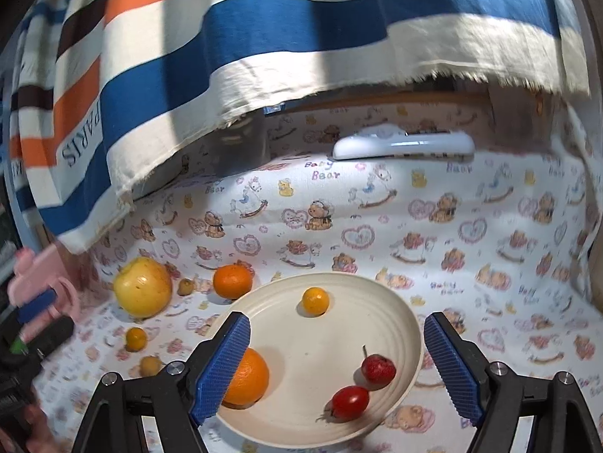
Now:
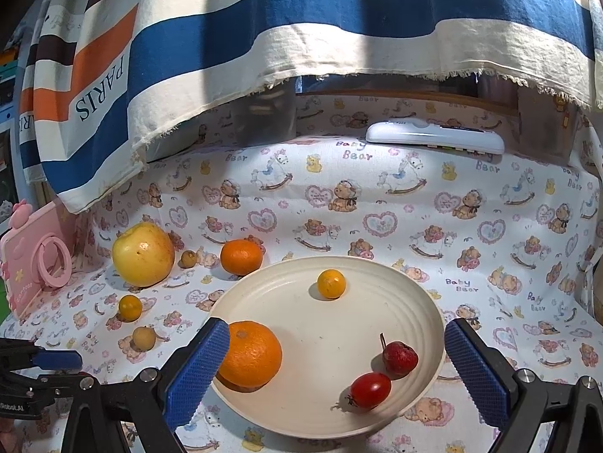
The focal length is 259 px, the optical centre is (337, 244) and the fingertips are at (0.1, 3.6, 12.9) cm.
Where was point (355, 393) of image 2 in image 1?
[335, 406]
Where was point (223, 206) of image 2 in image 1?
[209, 236]
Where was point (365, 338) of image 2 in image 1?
[349, 350]
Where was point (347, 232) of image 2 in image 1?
[327, 248]
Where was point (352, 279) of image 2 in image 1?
[336, 293]
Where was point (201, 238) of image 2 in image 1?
[194, 266]
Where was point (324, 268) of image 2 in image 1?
[307, 286]
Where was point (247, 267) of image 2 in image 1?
[238, 290]
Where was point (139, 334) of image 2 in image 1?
[145, 362]
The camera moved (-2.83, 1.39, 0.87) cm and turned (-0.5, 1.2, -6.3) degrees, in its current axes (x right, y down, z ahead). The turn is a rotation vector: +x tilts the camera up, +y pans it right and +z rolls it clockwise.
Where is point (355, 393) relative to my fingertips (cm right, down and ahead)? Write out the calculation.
In image 1: (335, 406)
Lens distortion: too large to triangulate
Depth by eye: about 14.4 cm
Right of the camera: about 1.1 cm
Down from the camera: about 9.4 cm
From the fingertips = (right, down, depth) - fingertips = (1.1, 9.4, 14.4) - (0.1, 3.6, 12.9) = (1.0, 5.8, 1.5) cm
Would closing now pinch that exact spot? no
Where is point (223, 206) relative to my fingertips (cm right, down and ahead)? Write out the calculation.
In image 1: (209, 236)
Lens distortion: too large to triangulate
Depth by eye: about 28.3 cm
Right of the camera: about -13.6 cm
Down from the camera: about -4.4 cm
From the fingertips = (right, down, depth) - fingertips = (-13.6, -4.4, 28.3) - (0.1, 3.6, 12.9) = (-13.7, -8.0, 15.4) cm
Would closing now pinch that exact spot? no
